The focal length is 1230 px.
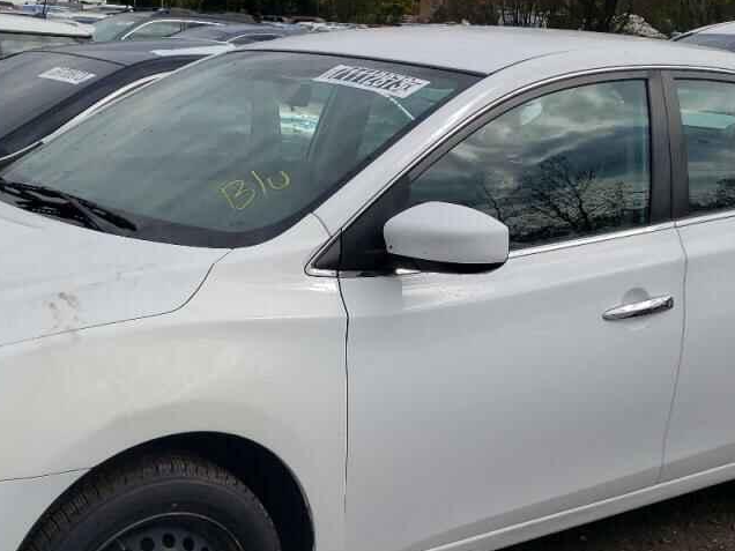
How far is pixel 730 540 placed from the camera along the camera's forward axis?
443 centimetres

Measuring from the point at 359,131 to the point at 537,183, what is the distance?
542 mm

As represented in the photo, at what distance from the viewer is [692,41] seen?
9.36 metres

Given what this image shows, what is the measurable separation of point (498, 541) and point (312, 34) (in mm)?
1924

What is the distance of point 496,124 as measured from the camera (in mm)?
3430

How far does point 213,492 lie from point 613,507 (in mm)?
1504

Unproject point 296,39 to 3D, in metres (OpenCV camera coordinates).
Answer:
(-0.25, -0.80, 4.25)

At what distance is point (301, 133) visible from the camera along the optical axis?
3.48m

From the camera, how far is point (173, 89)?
403 cm

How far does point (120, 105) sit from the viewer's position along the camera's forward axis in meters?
4.06

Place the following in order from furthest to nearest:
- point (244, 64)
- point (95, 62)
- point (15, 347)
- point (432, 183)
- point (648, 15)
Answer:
point (648, 15) > point (95, 62) > point (244, 64) > point (432, 183) > point (15, 347)

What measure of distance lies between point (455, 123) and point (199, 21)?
649 inches

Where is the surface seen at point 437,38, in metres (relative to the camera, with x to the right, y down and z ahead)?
(0.22, -0.75, 4.00)

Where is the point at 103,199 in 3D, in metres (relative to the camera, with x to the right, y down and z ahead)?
(-0.74, -0.21, 3.39)

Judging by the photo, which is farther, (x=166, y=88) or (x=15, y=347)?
(x=166, y=88)

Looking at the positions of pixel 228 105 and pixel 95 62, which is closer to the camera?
pixel 228 105

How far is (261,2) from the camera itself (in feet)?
205

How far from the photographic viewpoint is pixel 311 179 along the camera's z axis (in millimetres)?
3230

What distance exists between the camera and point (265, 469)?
2.95 meters

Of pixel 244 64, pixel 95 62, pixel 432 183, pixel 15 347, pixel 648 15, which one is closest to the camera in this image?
pixel 15 347

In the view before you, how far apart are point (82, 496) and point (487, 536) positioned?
128 centimetres

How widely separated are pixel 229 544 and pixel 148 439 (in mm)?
388

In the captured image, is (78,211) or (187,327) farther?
(78,211)
